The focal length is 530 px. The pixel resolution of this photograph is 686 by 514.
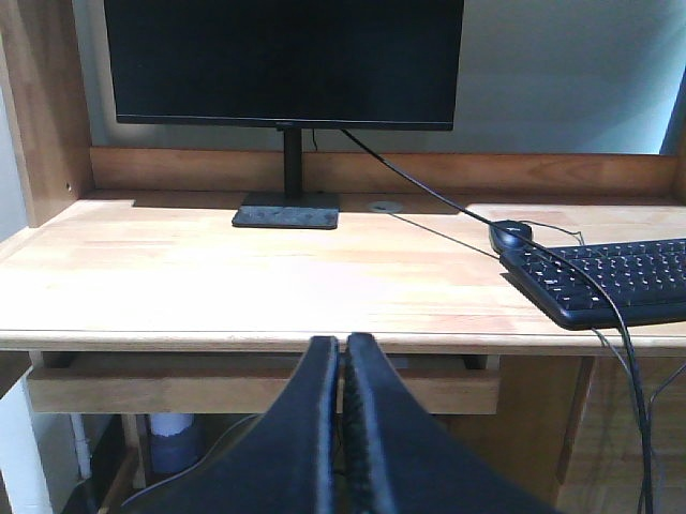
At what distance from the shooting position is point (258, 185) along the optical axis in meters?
1.02

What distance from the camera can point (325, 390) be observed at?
0.10 meters

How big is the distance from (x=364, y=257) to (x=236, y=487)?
0.68 metres

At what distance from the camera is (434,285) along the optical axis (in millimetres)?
670

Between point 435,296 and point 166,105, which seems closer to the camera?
point 435,296

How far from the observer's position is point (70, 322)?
1.864 feet

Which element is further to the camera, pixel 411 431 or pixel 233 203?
pixel 233 203

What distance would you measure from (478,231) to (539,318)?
0.889ft

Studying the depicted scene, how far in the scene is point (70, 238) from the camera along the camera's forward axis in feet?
2.57

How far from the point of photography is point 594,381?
1.975ft

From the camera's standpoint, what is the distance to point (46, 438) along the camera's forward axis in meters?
1.01

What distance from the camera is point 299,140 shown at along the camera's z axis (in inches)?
36.84

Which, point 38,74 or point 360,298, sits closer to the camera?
point 360,298

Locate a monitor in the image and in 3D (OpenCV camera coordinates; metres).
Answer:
(284, 59), at (-0.092, -0.276, 0.819)

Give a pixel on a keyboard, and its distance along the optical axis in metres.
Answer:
(611, 281), 0.629 metres

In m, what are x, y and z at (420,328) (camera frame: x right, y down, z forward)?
(0.082, 0.096, 0.576)

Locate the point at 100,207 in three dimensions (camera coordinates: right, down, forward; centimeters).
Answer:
(-41.8, -5.5, 91.6)

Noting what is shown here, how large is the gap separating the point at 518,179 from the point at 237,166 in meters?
0.54

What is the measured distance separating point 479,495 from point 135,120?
2.853 feet
